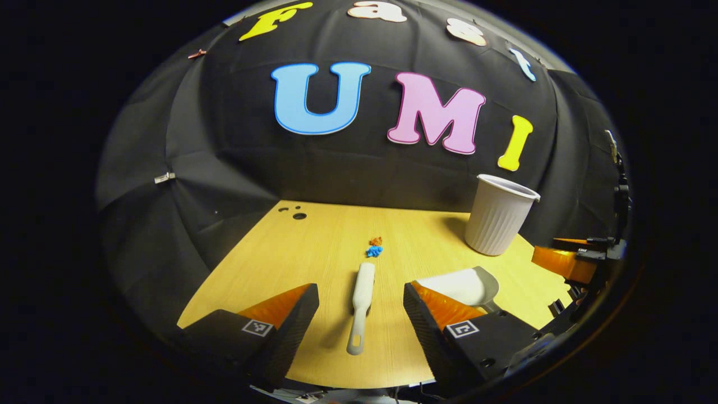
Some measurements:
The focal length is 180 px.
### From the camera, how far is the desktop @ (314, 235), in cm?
52.3 centimeters

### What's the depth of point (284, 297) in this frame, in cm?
11.2 centimeters

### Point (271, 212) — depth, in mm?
631 millimeters

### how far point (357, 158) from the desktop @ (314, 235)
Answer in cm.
32.4 centimeters

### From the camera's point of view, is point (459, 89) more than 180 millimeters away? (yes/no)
yes

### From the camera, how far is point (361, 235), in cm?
54.3 centimeters

